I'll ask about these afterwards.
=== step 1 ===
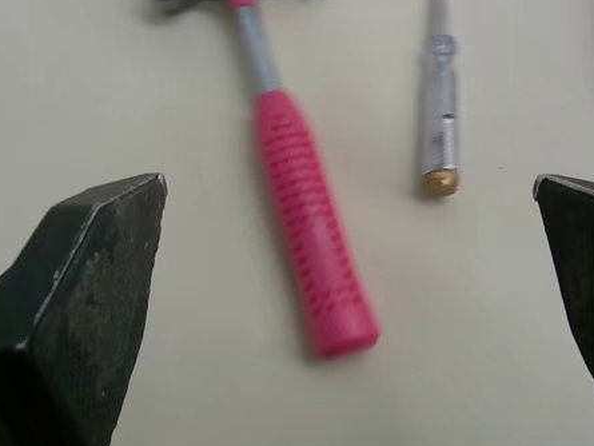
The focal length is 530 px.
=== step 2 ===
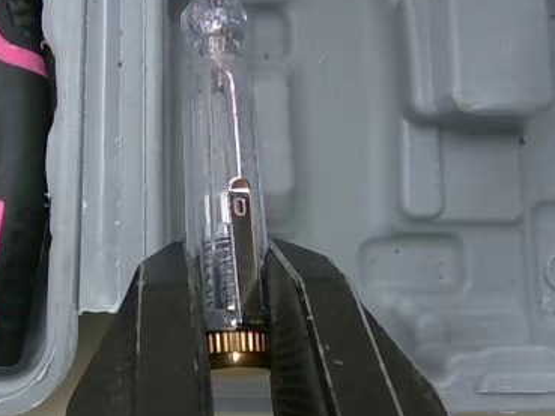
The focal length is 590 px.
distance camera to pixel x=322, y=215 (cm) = 12
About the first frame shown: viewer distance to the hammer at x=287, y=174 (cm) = 20
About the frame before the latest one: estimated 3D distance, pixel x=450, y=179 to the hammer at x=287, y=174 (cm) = 6
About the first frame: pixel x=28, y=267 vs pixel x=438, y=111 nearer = pixel x=28, y=267
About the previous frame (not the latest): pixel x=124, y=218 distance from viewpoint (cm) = 8
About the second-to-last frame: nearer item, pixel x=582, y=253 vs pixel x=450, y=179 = pixel x=582, y=253
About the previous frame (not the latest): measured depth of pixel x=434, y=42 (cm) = 23
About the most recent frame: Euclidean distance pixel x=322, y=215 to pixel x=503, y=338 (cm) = 4
